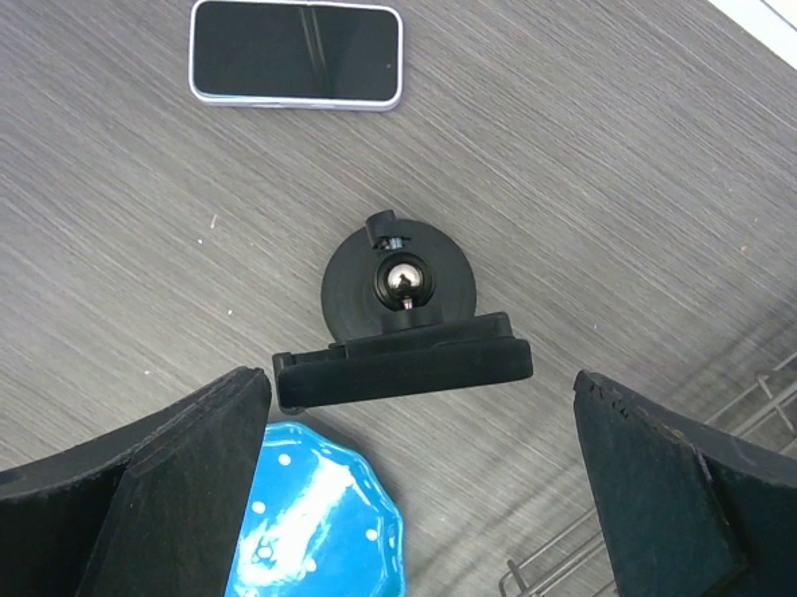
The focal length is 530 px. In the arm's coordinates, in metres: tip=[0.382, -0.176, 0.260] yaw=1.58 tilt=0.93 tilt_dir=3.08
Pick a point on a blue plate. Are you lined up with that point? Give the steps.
Blue plate: at (317, 534)
Going straight down, the gripper lands at: (419, 387)
Gap right in the picture ≈ -0.052 m
Gap up in the picture ≈ -0.122 m
Picture right, in the arm's axes = (cos(yaw), sin(yaw)) = (cos(1.58), sin(1.58)) = (-0.009, 1.000)
Picture up, in the arm's axes = (-sin(yaw), cos(yaw)) = (-1.000, -0.009)
Move = gap right × picture right + gap up × picture up = -0.052 × (-0.009, 1.000) + (-0.122) × (-1.000, -0.009) = (0.122, -0.051) m
Target = tip + move = (0.382, -0.176) + (0.122, -0.051) = (0.504, -0.227) m
Distance to move = √(0.122² + (-0.051)²) = 0.132 m
Lined up (within 0.02 m)? 0.132 ≥ 0.02, so no
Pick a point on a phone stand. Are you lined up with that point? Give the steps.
Phone stand: at (401, 288)
Going straight down, the gripper lands at: (419, 387)
Gap right in the picture ≈ -0.002 m
Gap up in the picture ≈ 0.036 m
Picture right, in the arm's axes = (cos(yaw), sin(yaw)) = (cos(1.58), sin(1.58)) = (-0.009, 1.000)
Picture up, in the arm's axes = (-sin(yaw), cos(yaw)) = (-1.000, -0.009)
Move = gap right × picture right + gap up × picture up = -0.002 × (-0.009, 1.000) + 0.036 × (-1.000, -0.009) = (-0.036, -0.002) m
Target = tip + move = (0.382, -0.176) + (-0.036, -0.002) = (0.346, -0.178) m
Distance to move = √((-0.036)² + (-0.002)²) = 0.036 m
Lined up (within 0.02 m)? 0.036 ≥ 0.02, so no
